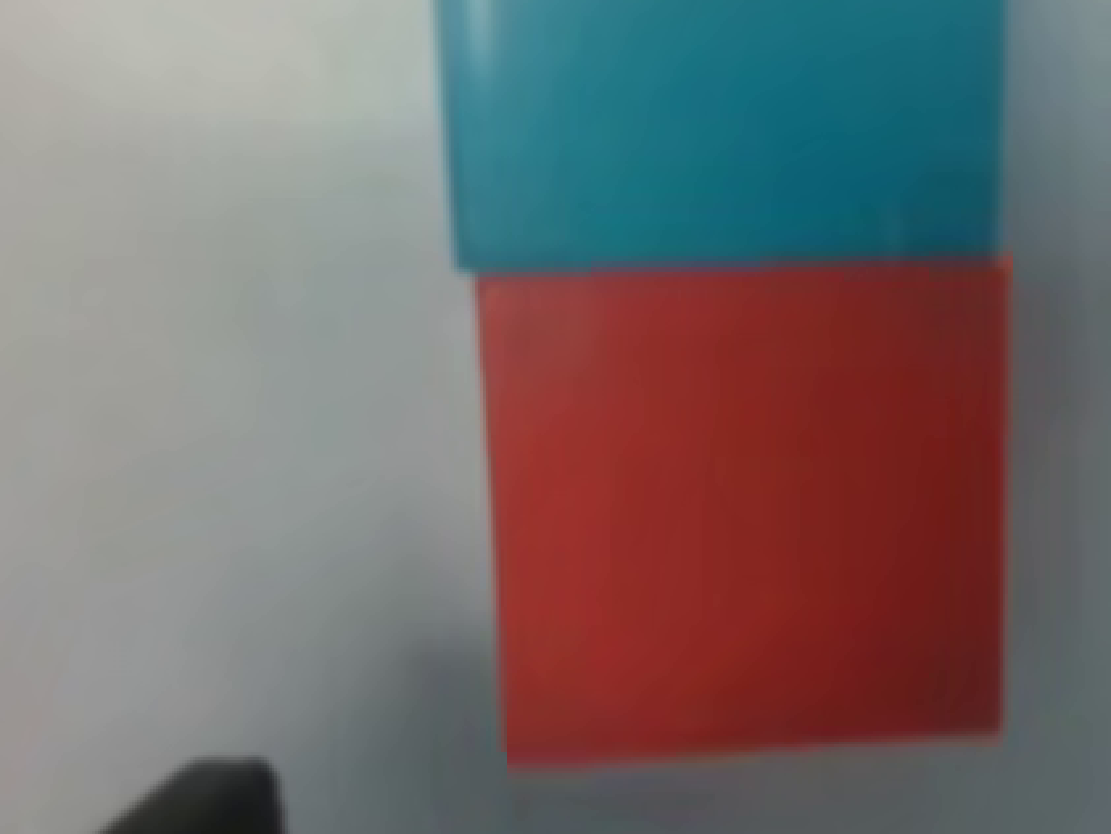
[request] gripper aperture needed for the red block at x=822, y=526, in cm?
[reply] 4.0 cm
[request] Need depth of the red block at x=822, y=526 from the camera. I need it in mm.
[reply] 127 mm
